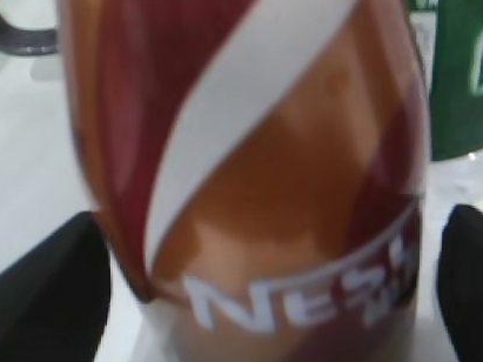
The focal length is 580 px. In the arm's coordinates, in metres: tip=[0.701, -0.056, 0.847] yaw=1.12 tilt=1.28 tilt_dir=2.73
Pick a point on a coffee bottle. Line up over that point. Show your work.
Coffee bottle: pixel (255, 145)
Where the gripper would land: (293, 341)
Offset right in the picture ≈ 0.002 m
Offset up in the picture ≈ -0.021 m (measured in the arm's xy plane; from this camera angle, the point appears above the landing spot)
Picture right, in the arm's axes = (cos(yaw), sin(yaw)) = (cos(1.12), sin(1.12)) = (0.436, 0.900)
Picture up, in the arm's axes = (-sin(yaw), cos(yaw)) = (-0.900, 0.436)
Move = offset right × picture right + offset up × picture up = 0.002 × (0.436, 0.900) + (-0.021) × (-0.900, 0.436) = (0.020, -0.007) m
Target = tip + move = (0.701, -0.056) + (0.020, -0.007) = (0.721, -0.063) m
Length of the move = √(0.020² + (-0.007)²) = 0.021 m
Lined up before moving (within 0.02 m)? 0.021 ≥ 0.02, so no
